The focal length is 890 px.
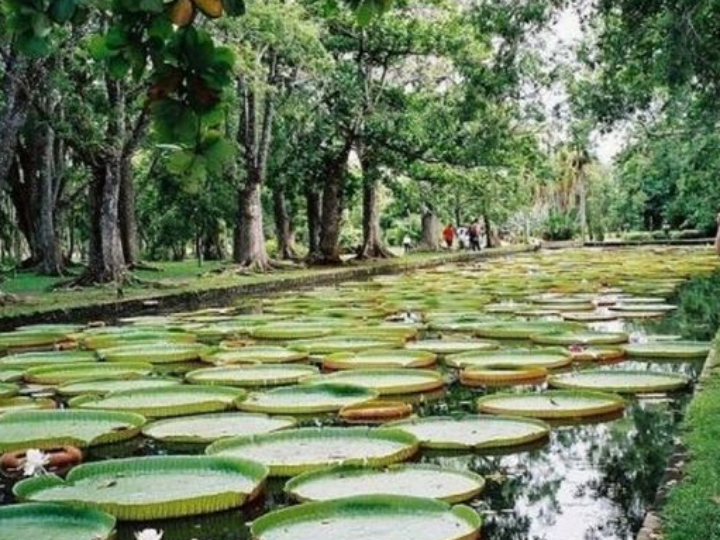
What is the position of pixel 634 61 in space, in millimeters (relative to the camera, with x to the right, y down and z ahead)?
(5692, -4323, 18088)

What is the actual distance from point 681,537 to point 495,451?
7.43 feet

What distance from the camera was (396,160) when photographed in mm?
30132

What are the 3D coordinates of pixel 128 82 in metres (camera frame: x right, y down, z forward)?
(-5.17, -4.20, 20.16)

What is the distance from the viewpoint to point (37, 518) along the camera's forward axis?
4.47 meters

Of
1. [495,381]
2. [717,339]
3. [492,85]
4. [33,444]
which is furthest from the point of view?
[492,85]

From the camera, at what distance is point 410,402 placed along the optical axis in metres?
7.59

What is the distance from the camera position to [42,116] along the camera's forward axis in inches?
722

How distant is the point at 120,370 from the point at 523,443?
4.54 meters

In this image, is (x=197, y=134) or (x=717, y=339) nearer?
(x=197, y=134)

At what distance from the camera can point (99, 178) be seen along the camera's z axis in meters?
19.6

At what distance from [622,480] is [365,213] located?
27806 millimetres

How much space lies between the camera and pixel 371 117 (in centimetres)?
2727

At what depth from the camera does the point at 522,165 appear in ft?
104

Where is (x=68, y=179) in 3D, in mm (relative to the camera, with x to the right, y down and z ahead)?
(-10680, -3314, 33168)

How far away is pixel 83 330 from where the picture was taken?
1292 cm

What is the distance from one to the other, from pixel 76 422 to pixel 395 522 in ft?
10.6

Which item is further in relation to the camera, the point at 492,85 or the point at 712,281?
the point at 712,281

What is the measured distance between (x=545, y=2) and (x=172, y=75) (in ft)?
44.6

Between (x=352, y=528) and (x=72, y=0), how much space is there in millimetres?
3155

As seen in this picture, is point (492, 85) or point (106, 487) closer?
point (106, 487)

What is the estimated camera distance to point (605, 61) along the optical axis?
17.1 meters

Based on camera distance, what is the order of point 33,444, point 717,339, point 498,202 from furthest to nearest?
point 498,202, point 717,339, point 33,444
